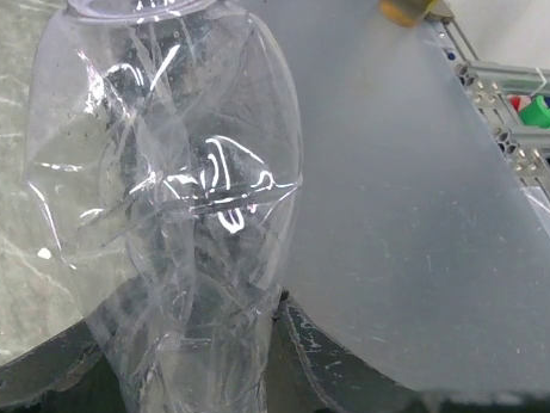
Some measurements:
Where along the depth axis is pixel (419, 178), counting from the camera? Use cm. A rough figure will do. 61 cm.
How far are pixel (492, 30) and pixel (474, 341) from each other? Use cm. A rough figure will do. 147 cm.
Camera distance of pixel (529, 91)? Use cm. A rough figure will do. 82 cm.
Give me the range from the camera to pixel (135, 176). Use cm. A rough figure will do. 9 cm.
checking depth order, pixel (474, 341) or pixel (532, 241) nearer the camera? Pixel (474, 341).
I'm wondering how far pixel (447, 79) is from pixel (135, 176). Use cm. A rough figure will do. 74 cm.
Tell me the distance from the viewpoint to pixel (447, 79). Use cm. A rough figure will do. 76 cm.
